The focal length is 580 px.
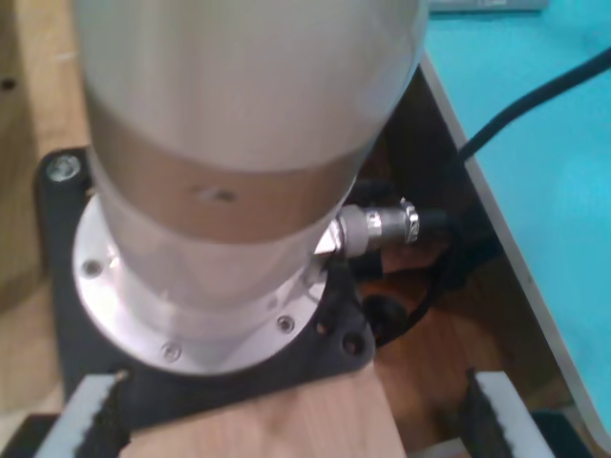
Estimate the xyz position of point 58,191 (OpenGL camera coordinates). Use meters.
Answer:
(-0.123, 0.021, -0.290)

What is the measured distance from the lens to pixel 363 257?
275 millimetres

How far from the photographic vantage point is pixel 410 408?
1.066 meters

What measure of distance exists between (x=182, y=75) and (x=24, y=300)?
0.692 ft

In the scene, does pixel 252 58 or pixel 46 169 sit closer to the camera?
pixel 252 58

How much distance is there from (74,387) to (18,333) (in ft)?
0.122

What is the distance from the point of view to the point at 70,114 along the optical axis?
32.1 cm

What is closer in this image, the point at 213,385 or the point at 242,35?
the point at 242,35

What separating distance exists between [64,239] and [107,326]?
51 millimetres

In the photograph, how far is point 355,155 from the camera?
0.414ft

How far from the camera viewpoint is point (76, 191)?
11.52 inches

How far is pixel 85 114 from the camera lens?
133 millimetres

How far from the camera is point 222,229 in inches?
5.64

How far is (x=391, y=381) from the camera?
42.58 inches

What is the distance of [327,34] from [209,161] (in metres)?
0.038

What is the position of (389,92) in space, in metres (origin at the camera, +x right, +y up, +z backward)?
(0.016, 0.028, -0.115)

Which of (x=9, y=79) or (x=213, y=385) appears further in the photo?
(x=9, y=79)
